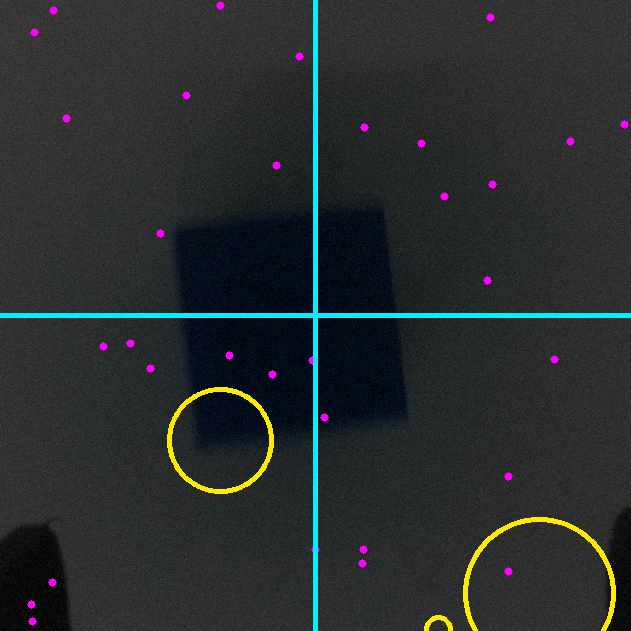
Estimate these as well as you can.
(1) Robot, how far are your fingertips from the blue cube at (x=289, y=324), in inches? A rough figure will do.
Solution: roughly 4 inches
